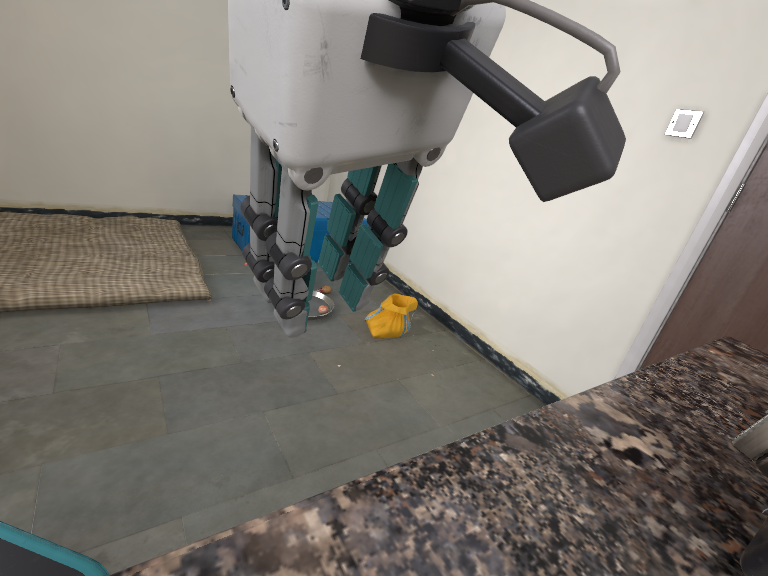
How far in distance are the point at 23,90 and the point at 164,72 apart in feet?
2.506

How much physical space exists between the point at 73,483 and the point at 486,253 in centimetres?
185.8

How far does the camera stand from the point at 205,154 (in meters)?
2.875

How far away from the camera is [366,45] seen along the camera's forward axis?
11.2 centimetres

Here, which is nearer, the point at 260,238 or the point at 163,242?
the point at 260,238

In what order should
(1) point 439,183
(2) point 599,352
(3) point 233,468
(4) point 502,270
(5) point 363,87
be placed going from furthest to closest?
1. (1) point 439,183
2. (4) point 502,270
3. (2) point 599,352
4. (3) point 233,468
5. (5) point 363,87

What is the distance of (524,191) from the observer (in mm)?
1846

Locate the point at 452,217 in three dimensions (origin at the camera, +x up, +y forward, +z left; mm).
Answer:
(411, 2250, -400)

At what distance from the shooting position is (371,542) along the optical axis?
0.435ft

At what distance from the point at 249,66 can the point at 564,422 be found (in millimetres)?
226

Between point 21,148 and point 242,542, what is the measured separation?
322.4 cm

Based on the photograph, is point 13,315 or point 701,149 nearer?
point 701,149

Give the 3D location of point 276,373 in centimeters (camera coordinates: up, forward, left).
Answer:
(-35.8, 161.6, 45.1)

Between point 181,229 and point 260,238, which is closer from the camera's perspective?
point 260,238

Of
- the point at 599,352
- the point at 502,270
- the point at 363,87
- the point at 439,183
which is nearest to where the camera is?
the point at 363,87

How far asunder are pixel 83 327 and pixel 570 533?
1.999m

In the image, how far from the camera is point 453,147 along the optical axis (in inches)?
87.10

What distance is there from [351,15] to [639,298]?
66.04 inches

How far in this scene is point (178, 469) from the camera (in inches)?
44.56

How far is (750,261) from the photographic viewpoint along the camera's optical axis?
120.0cm

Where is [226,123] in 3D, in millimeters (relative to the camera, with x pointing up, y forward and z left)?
(1220, 2860, 1168)

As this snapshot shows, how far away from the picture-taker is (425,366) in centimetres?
189.6

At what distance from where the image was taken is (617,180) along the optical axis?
4.929 ft
